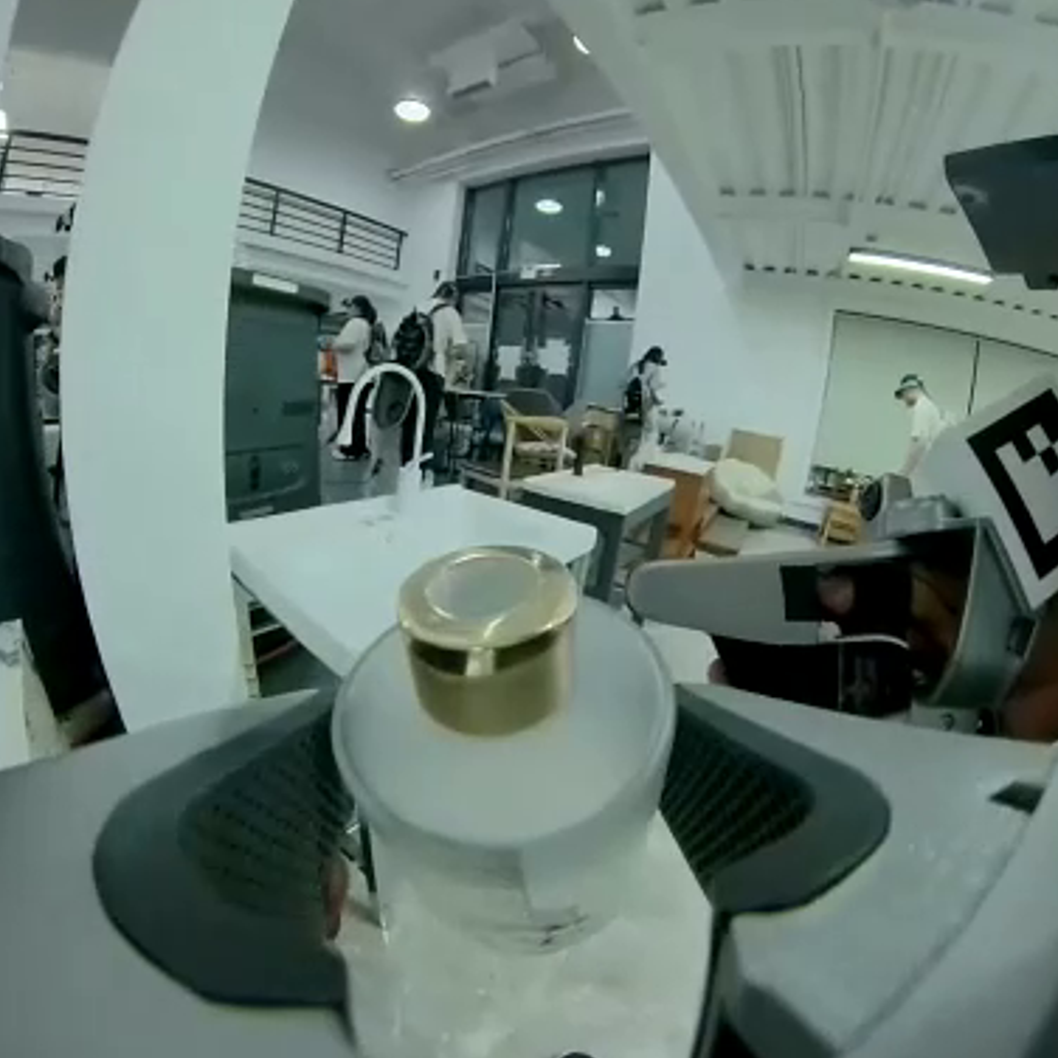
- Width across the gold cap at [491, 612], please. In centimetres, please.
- 2.4 centimetres
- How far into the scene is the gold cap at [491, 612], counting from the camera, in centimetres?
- 6.3 centimetres
